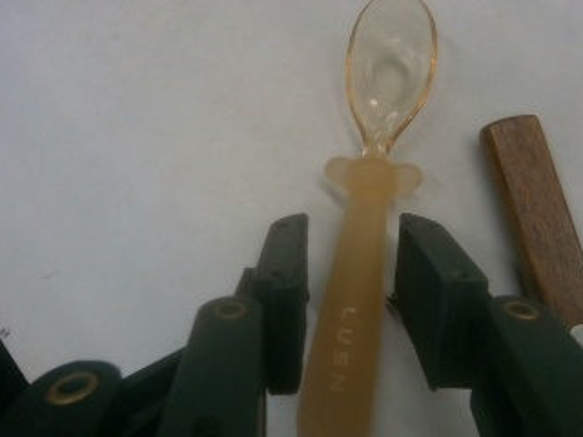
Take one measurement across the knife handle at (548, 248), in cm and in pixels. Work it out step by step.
Real span ≈ 1.4 cm
Opposite edges: (522, 257), (577, 239)
Span in pixels = √((577 − 522)² + (257 − 239)²) = 58 px
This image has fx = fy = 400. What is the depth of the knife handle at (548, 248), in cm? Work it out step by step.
Distance from the camera = focal length × real span ÷ span in pixels = 400 × 1.4 ÷ 58 = 9.7 cm
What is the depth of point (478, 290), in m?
0.070
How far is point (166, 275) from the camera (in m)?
0.119
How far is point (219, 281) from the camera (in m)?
0.117
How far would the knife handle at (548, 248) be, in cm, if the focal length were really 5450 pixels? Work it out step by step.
Distance from the camera = focal length × real span ÷ span in pixels = 5450 × 1.4 ÷ 58 = 131.6 cm
